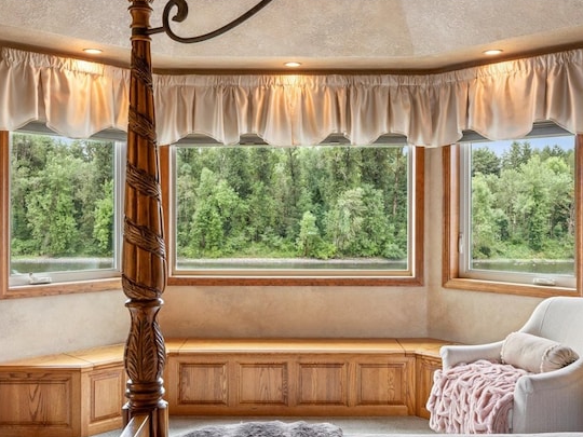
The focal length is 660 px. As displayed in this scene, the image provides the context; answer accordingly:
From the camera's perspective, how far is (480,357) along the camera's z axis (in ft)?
12.6

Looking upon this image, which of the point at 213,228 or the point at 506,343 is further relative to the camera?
the point at 213,228

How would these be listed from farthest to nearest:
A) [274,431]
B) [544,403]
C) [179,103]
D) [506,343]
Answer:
1. [179,103]
2. [506,343]
3. [544,403]
4. [274,431]

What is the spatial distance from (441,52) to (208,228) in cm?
210

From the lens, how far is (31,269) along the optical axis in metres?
4.43

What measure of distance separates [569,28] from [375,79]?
1393 mm

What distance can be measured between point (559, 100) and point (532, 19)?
1.89ft

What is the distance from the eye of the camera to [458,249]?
4.85 meters

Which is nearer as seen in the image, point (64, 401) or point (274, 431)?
point (274, 431)

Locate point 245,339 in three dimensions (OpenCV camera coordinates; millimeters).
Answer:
(-335, 882, 4822)

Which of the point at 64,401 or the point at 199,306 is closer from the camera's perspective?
the point at 64,401

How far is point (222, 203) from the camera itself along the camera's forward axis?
5.04m

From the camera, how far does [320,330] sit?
4.90 m

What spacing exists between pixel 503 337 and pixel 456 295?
0.45 metres

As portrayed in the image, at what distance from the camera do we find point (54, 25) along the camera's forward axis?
393 cm

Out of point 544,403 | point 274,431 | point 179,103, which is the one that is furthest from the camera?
point 179,103

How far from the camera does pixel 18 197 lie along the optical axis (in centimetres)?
437

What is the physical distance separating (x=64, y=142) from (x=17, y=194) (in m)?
0.48

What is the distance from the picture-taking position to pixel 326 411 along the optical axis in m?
4.40

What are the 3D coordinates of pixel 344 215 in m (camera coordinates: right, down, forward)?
(0.41, -0.02, 5.05)

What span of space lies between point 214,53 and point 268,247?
4.94ft

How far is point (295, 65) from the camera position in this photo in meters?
4.71

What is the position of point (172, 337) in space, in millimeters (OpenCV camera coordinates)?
(-881, 878, 4885)
